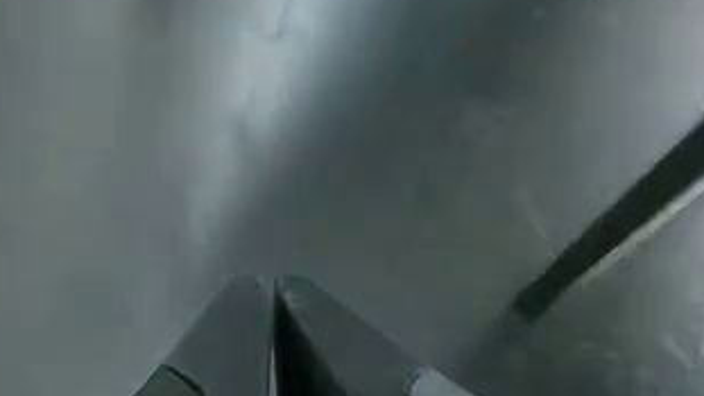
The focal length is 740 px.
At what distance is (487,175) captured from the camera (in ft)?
1.098

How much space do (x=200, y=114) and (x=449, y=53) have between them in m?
0.130

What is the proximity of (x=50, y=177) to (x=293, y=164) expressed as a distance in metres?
0.099

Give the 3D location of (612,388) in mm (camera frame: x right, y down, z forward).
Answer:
(93, 69, 292)

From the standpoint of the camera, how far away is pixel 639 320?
313 mm

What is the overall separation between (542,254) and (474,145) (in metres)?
0.056

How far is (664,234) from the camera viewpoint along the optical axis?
34.2 cm

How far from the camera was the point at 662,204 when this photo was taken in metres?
0.237

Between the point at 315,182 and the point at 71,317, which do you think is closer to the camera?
the point at 71,317

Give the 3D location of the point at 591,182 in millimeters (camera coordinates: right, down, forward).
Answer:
(102, -7, 348)

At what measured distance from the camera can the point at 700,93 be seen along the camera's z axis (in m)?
0.400

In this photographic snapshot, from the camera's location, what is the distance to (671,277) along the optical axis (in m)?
0.329

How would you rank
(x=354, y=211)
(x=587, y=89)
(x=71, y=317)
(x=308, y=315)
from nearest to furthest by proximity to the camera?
(x=308, y=315)
(x=71, y=317)
(x=354, y=211)
(x=587, y=89)

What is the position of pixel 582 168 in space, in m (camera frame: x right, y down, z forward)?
(0.099, -0.013, 0.351)

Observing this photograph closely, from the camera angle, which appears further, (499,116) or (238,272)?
(499,116)

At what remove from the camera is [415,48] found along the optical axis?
369 millimetres

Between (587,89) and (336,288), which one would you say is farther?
(587,89)

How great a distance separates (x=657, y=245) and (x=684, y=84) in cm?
10.5

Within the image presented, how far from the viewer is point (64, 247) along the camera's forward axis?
26.2 centimetres

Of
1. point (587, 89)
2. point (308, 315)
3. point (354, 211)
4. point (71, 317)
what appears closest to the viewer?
point (308, 315)

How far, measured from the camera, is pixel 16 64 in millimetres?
302

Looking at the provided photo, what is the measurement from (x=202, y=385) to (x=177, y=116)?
25.2 cm

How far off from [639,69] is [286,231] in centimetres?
21.2
